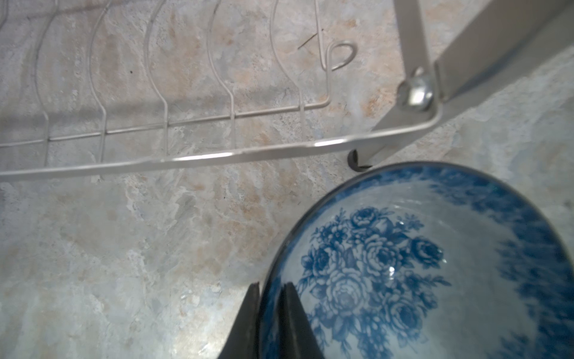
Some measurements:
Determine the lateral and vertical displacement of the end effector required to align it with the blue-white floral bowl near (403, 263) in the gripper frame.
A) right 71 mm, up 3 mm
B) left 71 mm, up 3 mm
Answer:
A
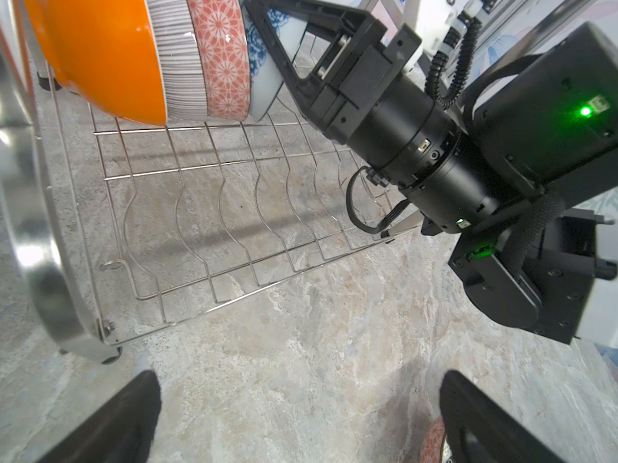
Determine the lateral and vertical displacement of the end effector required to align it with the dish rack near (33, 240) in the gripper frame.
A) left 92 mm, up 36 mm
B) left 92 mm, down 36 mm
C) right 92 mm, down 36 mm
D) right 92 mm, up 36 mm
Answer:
A
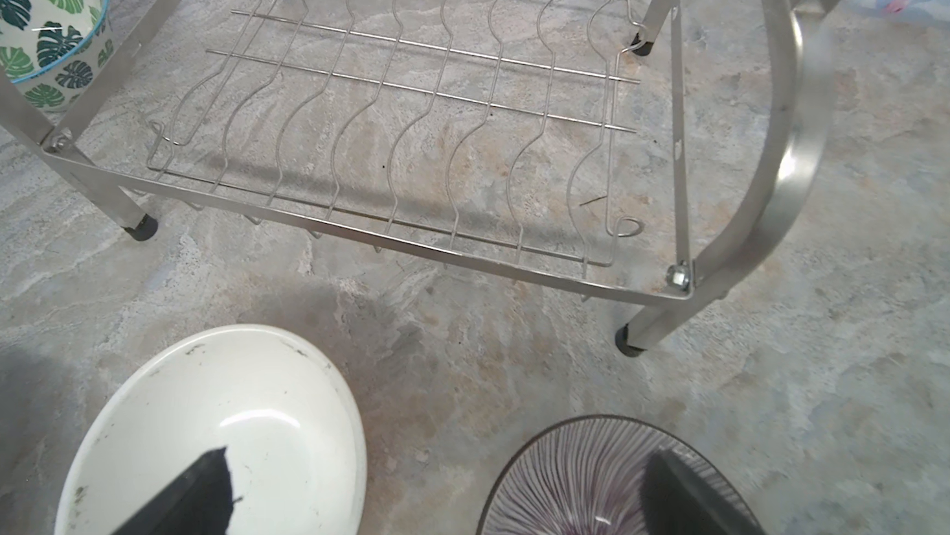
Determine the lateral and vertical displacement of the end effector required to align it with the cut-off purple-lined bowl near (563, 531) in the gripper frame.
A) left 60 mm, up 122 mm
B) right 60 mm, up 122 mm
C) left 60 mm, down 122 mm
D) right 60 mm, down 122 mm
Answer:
D
